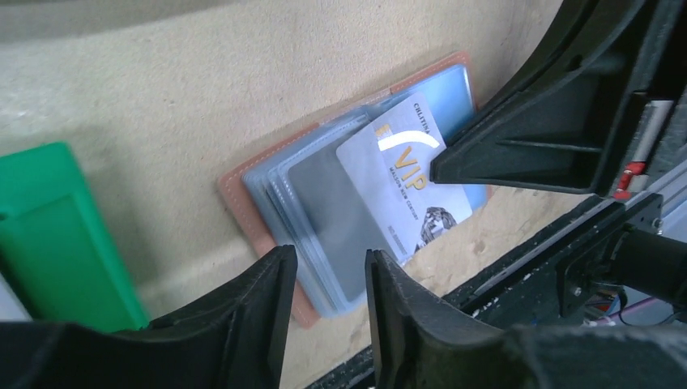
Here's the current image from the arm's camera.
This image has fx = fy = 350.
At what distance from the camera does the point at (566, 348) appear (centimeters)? Approximately 3.2 centimeters
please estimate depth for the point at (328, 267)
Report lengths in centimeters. Approximately 17.8 centimeters
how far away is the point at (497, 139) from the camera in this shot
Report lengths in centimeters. Approximately 17.8 centimeters
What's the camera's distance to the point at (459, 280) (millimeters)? Approximately 276 millimeters
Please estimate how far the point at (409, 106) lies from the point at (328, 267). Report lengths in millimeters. Approximately 93 millimeters
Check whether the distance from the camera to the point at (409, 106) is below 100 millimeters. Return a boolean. False
